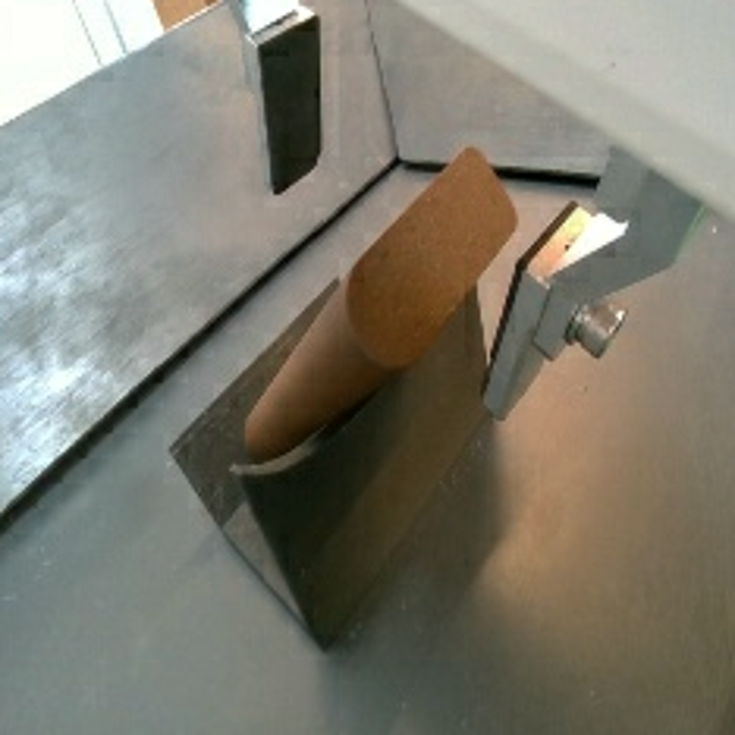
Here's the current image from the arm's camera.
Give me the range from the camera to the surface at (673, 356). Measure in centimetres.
22.9 cm

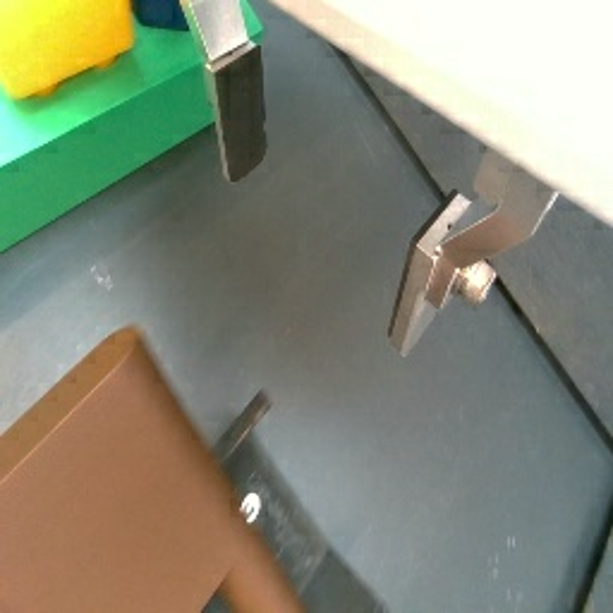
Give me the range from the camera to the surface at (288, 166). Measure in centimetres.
27.7 cm

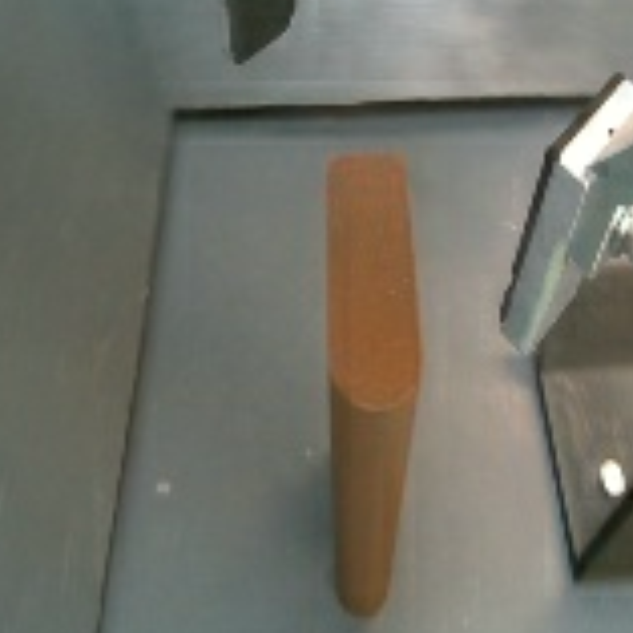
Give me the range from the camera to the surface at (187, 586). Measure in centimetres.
28.6 cm

